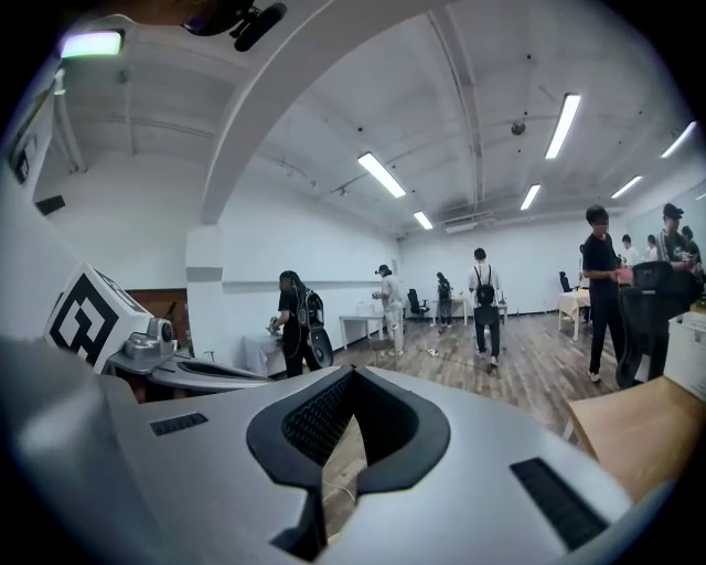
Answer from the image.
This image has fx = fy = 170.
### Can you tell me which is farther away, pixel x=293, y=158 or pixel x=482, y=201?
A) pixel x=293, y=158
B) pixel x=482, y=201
B

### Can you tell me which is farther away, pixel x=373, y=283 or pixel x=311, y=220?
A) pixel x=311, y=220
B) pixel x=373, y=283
B

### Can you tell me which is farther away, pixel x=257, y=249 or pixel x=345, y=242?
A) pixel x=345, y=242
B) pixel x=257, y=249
A

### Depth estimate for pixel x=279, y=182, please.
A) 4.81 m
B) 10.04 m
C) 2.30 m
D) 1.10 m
C

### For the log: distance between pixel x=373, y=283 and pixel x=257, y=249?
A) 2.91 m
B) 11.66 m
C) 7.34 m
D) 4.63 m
A

